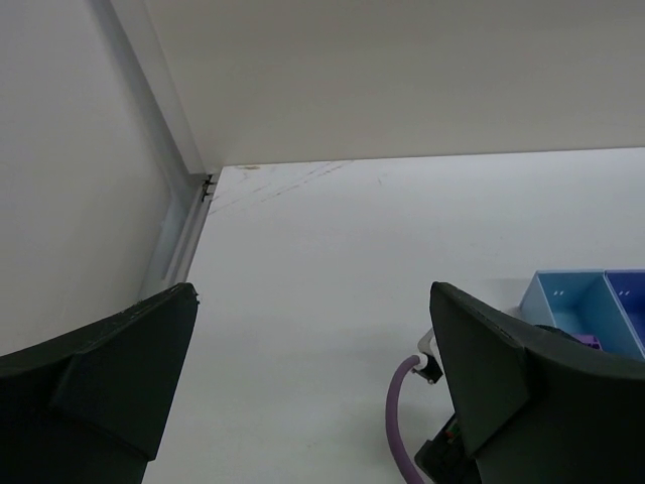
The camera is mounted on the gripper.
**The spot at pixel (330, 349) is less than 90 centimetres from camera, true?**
yep

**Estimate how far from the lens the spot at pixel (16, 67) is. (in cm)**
40.2 centimetres

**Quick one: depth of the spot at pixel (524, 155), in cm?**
68.3 centimetres

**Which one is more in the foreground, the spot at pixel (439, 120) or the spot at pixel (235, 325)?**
the spot at pixel (235, 325)

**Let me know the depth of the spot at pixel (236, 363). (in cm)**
48.6 centimetres

